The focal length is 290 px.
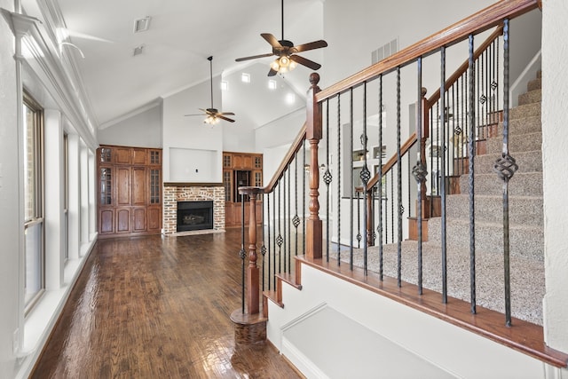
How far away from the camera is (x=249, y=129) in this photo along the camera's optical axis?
410 inches

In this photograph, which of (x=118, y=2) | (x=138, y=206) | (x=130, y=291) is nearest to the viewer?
(x=118, y=2)

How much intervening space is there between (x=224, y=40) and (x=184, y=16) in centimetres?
174

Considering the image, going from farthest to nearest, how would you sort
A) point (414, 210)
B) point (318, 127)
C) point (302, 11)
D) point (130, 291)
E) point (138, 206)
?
point (138, 206), point (302, 11), point (414, 210), point (130, 291), point (318, 127)

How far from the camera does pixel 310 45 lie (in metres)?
4.09

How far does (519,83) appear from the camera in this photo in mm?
3607

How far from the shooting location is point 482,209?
199 cm

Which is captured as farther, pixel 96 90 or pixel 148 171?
pixel 148 171

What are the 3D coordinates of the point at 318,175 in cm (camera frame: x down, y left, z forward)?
(-9, -22, 186)

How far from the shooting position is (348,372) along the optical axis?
1557mm

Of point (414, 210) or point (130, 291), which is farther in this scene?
point (414, 210)

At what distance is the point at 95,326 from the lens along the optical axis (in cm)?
268

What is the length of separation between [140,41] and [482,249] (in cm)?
451

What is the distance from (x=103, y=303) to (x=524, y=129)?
14.7 ft

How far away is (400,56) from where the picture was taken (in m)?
1.27

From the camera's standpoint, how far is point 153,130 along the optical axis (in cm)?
859

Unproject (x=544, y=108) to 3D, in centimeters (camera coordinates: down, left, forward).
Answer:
(-22, -70, 79)

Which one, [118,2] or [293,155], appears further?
[118,2]

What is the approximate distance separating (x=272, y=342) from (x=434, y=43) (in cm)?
217

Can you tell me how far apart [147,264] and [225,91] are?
6549mm

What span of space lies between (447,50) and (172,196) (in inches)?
282

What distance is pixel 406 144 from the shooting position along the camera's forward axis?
2701 millimetres

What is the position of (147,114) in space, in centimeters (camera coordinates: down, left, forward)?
(-218, 393, 852)
